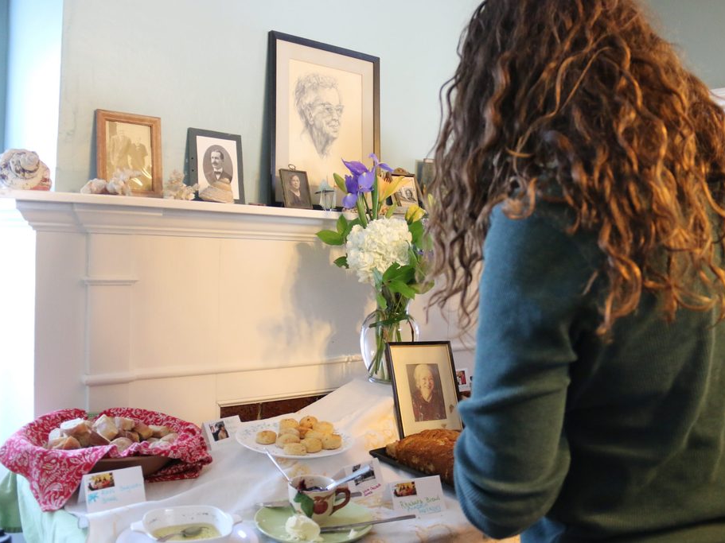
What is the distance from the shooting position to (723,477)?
2.28 feet

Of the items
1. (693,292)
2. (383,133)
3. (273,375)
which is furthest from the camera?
(383,133)

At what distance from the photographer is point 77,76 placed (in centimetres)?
164

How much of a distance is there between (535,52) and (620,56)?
0.09 metres

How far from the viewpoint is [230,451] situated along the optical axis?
1.47 meters

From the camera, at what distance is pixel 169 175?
1.78 meters

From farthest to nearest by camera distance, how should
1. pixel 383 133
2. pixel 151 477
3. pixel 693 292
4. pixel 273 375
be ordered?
1. pixel 383 133
2. pixel 273 375
3. pixel 151 477
4. pixel 693 292

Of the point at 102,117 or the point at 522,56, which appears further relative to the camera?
the point at 102,117

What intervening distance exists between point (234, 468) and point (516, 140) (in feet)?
3.23

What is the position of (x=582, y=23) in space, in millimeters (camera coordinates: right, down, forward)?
(240, -272, 698)

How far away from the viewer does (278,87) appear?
196 cm

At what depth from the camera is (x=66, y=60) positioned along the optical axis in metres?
1.62

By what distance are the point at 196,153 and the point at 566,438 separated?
55.2 inches

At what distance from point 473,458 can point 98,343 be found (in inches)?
44.7

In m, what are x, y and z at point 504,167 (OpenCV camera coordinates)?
(0.16, -0.12, 0.71)

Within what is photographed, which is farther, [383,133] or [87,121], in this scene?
[383,133]

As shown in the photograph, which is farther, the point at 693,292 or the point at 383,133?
the point at 383,133

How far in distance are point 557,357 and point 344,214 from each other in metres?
1.30

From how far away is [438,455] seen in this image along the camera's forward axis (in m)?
1.28

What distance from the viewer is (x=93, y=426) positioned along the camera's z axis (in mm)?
1327

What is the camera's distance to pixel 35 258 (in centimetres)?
146

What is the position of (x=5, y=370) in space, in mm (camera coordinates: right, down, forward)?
(-935, 261, 1710)

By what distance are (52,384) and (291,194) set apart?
82cm
